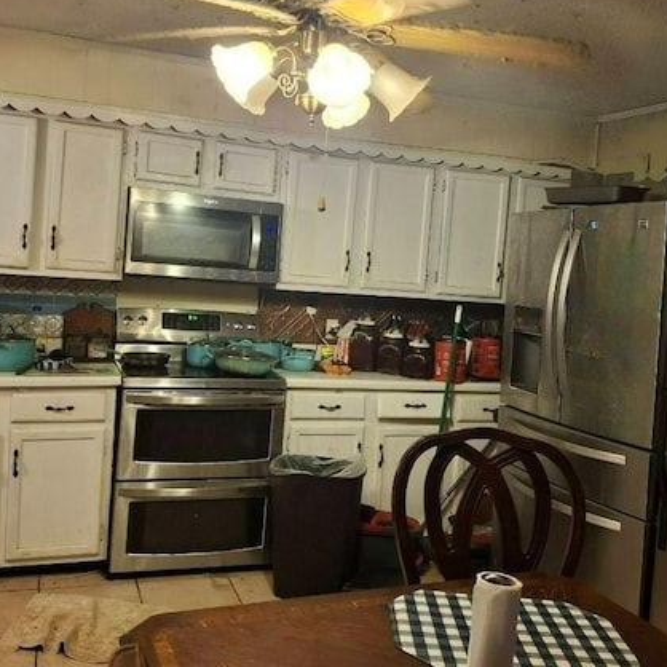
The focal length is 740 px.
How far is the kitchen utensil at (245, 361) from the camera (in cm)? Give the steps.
Edge pixels: (214, 359), (275, 365)
Real span ~ 28.3 cm
Span in the image = sqrt((275 - 214)**2 + (365 - 359)**2) = 61 px
Depth = focal length * real span / span in the image = 740 * 28.3 / 61 = 343.3 cm
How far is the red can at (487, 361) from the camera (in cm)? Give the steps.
Edge pixels: (485, 336), (485, 381)
Real span ~ 23.8 cm
Span in the image = 381 - 336 = 45 px
Depth = focal length * real span / span in the image = 740 * 23.8 / 45 = 391.4 cm
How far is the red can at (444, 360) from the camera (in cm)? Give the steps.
Edge pixels: (443, 338), (443, 381)
Real span ~ 22.5 cm
Span in the image = 381 - 338 = 43 px
Depth = focal length * real span / span in the image = 740 * 22.5 / 43 = 387.2 cm
